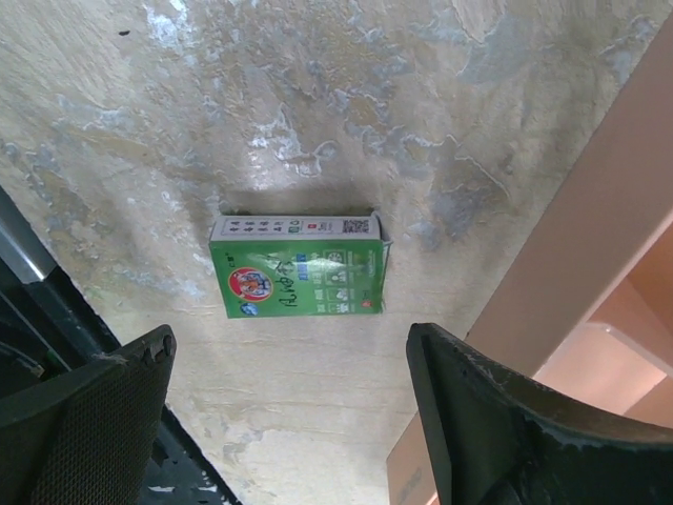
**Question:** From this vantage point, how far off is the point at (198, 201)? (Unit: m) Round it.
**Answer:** 0.15 metres

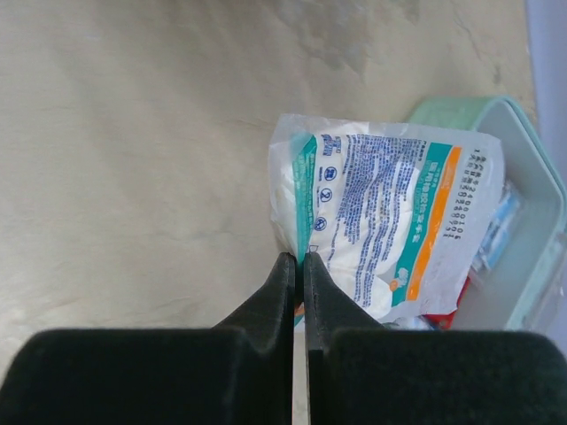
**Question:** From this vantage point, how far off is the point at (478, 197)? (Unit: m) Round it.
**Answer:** 0.18 metres

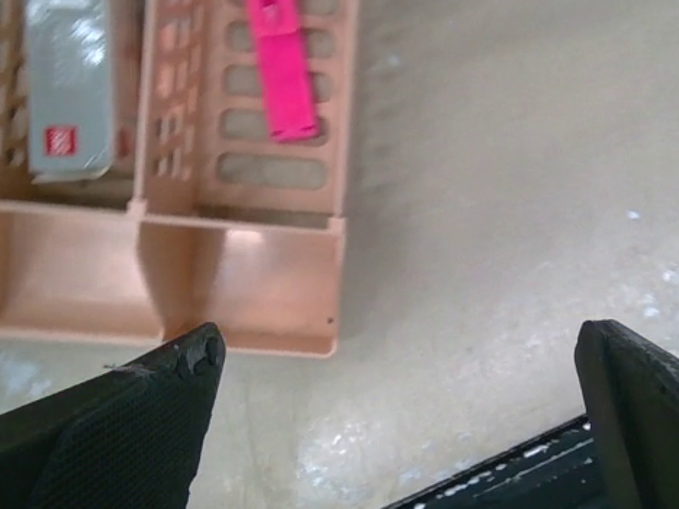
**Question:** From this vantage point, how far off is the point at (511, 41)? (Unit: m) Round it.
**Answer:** 0.34 metres

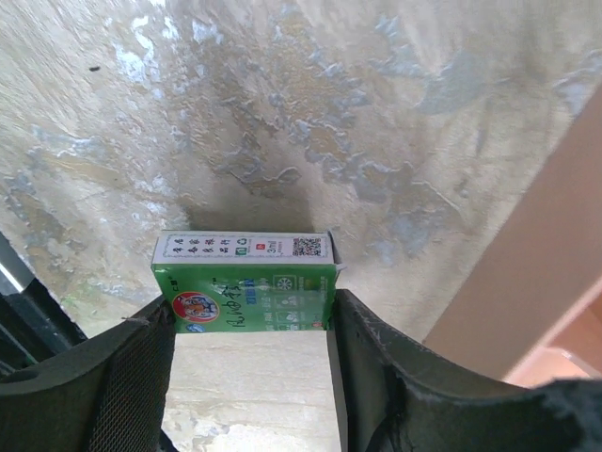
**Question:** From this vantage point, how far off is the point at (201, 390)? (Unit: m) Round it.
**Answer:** 0.20 metres

